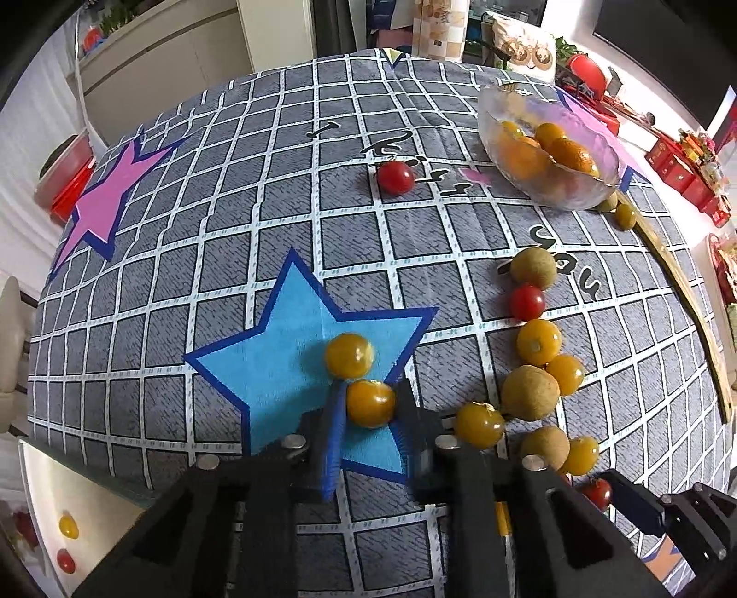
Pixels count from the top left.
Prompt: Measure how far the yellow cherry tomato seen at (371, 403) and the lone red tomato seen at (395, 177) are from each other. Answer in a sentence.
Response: I get 12.9cm.

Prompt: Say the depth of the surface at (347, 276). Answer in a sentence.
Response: That's 14.9cm.

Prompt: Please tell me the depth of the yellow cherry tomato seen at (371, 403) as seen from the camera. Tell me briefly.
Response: About 10.7cm.

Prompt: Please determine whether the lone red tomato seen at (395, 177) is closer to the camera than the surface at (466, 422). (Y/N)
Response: N.

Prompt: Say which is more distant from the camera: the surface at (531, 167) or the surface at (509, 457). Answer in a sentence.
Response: The surface at (531, 167) is the farther one.

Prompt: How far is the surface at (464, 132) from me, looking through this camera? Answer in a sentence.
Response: It's about 19.6cm away.

